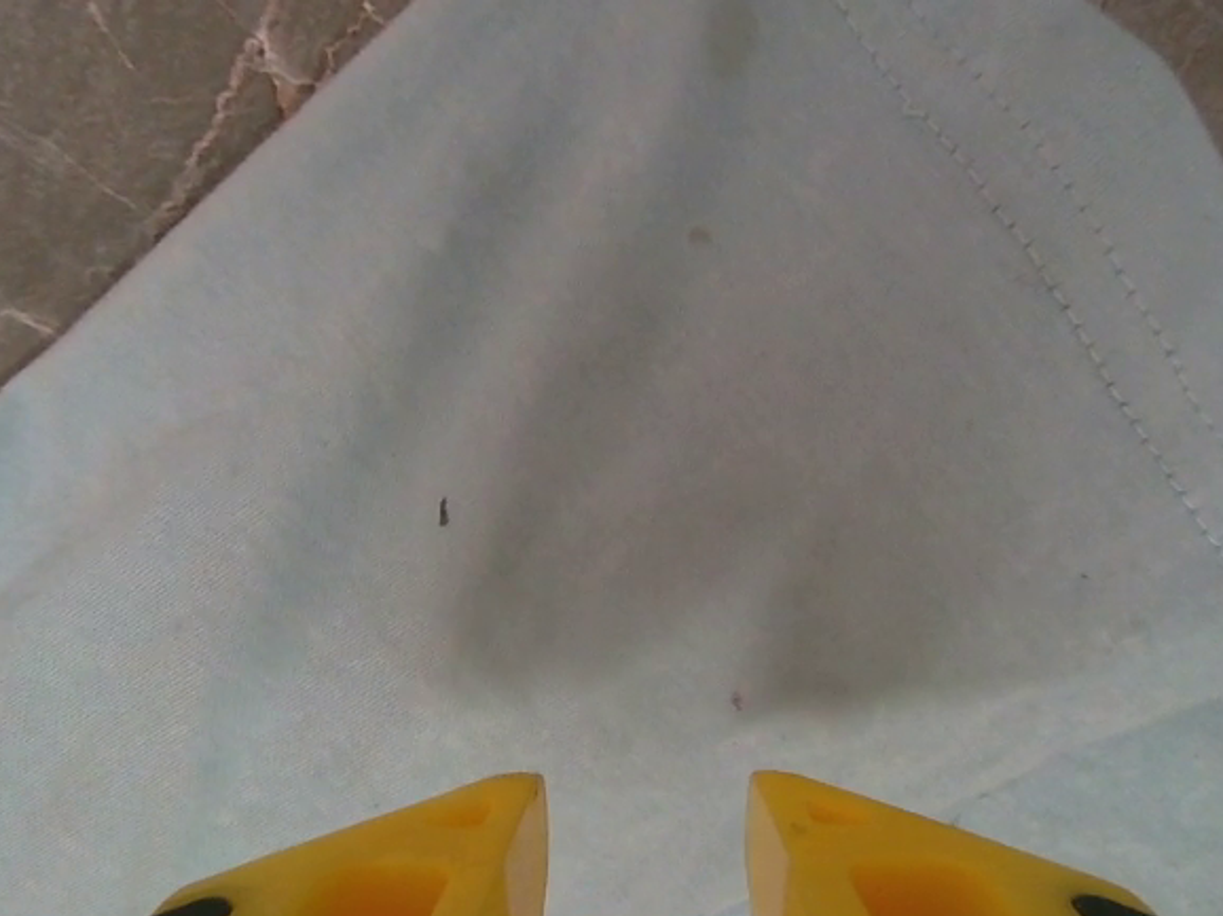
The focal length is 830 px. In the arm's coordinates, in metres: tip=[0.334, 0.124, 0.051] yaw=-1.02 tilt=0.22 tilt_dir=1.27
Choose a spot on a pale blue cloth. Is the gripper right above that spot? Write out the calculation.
Pale blue cloth: pixel (838, 360)
Where the gripper would land: (678, 667)
Error right in the image ≈ 0.020 m
Error up in the image ≈ 0.046 m
Image right, in the arm's axes = (cos(yaw), sin(yaw)) = (cos(-1.02), sin(-1.02)) = (0.523, -0.852)
Image up, in the arm's axes = (-sin(yaw), cos(yaw)) = (0.852, 0.523)
Move = error right × image right + error up × image up = 0.020 × (0.523, -0.852) + 0.046 × (0.852, 0.523) = (0.050, 0.007) m
Target = tip + move = (0.334, 0.124) + (0.050, 0.007) = (0.384, 0.131) m
Length of the move = √(0.050² + 0.007²) = 0.050 m
Lined up (within 0.02 m)? 0.050 ≥ 0.02, so no
